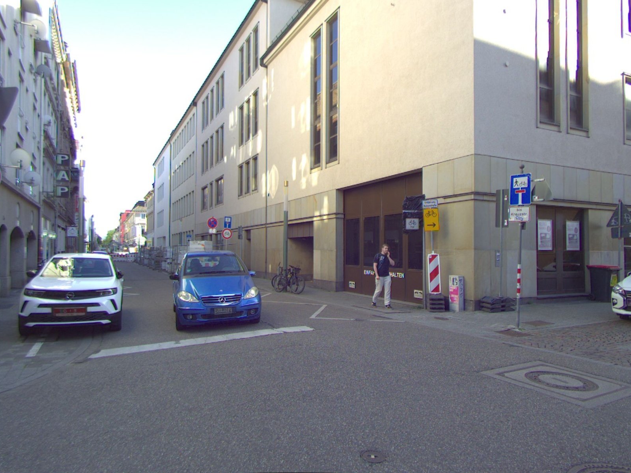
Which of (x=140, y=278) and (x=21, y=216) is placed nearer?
(x=21, y=216)

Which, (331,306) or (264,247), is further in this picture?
(264,247)

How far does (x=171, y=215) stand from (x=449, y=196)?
1835 inches

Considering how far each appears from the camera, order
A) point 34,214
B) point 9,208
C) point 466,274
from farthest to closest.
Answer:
1. point 34,214
2. point 9,208
3. point 466,274

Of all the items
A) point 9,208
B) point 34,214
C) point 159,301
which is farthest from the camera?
point 34,214

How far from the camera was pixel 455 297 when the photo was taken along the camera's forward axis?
10.6 m

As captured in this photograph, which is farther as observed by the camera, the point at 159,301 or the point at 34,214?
the point at 34,214

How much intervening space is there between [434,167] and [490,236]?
240 centimetres

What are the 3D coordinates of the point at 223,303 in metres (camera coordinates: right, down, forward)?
(-1.89, 1.32, 7.86)

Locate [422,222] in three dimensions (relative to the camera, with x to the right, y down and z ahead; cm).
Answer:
(302, -39, 1116)

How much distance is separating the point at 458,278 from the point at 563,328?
9.20 feet

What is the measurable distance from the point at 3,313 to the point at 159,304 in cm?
363

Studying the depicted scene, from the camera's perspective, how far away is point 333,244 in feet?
53.4

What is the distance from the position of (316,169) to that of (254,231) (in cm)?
812

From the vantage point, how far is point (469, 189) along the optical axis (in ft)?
34.2

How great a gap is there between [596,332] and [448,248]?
3.97 m

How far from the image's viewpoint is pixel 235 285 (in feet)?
26.5

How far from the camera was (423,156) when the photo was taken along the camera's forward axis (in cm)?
1157

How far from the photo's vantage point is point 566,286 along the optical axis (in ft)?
40.4

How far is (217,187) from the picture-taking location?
106 ft

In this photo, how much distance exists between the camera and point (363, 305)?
35.5 feet

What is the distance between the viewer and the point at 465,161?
10602 mm

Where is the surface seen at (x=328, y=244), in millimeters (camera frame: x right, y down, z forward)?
(531, 324, 16574)
